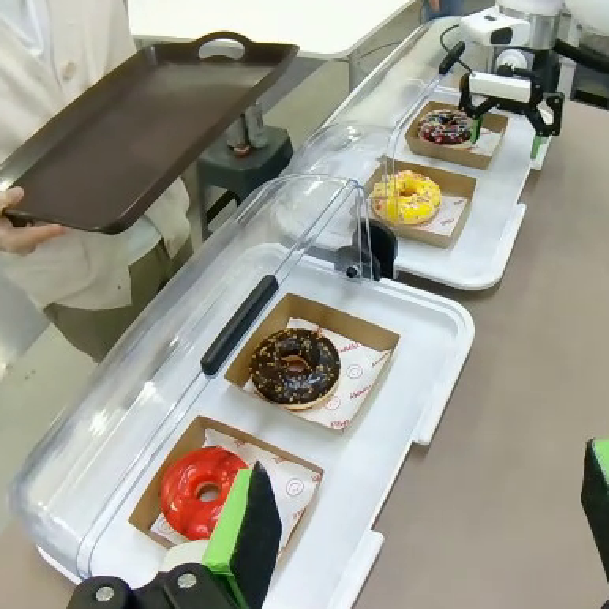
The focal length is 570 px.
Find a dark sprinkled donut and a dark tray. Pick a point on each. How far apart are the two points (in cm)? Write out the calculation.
Dark sprinkled donut: pixel (295, 365), depth ≈ 57.9 cm
Dark tray: pixel (65, 168), depth ≈ 55.6 cm
Difference in the image plane ≈ 33.6 cm
Depth difference = 57.9 − 55.6 = 2.3 cm
Total distance = √(difference in the image plane² + depth difference²) = √(33.6² + 2.3²) = 33.7 cm
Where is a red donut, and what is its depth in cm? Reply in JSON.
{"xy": [201, 470], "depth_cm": 49.1}
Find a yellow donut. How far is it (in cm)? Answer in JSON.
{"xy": [404, 199], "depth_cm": 75.0}
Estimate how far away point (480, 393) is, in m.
0.595
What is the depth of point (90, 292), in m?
0.768
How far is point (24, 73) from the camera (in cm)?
50.9
